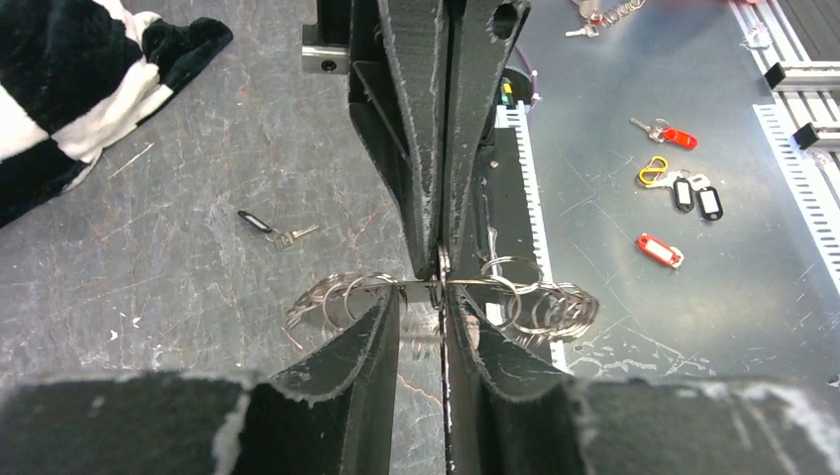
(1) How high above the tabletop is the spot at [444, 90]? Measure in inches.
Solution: 14.5 inches
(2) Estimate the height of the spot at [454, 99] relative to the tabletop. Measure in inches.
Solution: 14.4 inches
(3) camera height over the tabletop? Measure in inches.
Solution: 18.2 inches
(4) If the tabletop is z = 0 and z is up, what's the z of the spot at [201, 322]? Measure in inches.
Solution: 0.0 inches
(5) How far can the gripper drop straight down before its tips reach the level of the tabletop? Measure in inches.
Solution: 12.5 inches
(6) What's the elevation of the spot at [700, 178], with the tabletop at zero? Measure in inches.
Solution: 0.0 inches
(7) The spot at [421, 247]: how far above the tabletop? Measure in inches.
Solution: 13.2 inches
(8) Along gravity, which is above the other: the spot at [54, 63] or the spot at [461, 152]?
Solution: the spot at [461, 152]
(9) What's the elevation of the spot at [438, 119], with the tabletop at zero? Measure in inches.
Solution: 14.3 inches
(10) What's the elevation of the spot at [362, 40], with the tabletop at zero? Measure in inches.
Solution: 14.1 inches
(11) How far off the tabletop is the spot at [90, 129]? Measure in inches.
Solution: 1.9 inches
